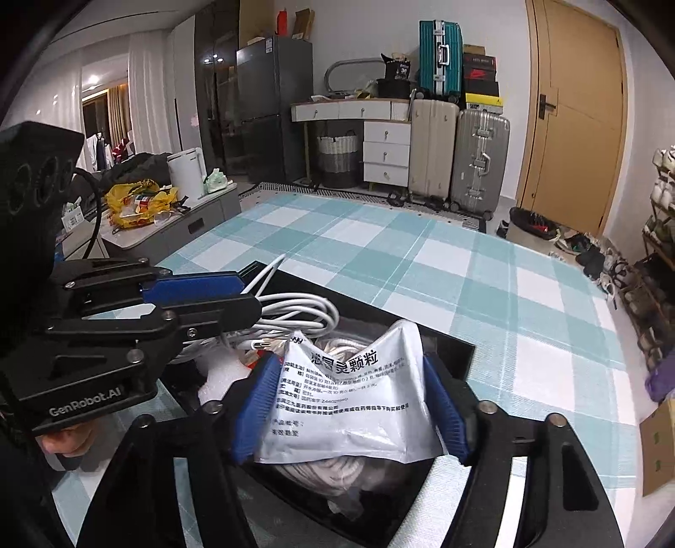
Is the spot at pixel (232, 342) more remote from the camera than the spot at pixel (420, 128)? no
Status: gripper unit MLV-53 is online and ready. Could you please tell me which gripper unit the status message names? The status message names gripper unit MLV-53.
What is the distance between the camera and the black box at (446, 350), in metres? approximately 0.141 m
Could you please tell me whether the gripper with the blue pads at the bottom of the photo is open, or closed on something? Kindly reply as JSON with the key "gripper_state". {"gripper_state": "closed on something"}
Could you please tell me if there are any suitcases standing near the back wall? Yes, there are.
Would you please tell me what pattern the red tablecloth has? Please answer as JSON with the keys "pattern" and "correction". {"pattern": "checked", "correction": "The tablecloth is light blue and white, not red."}
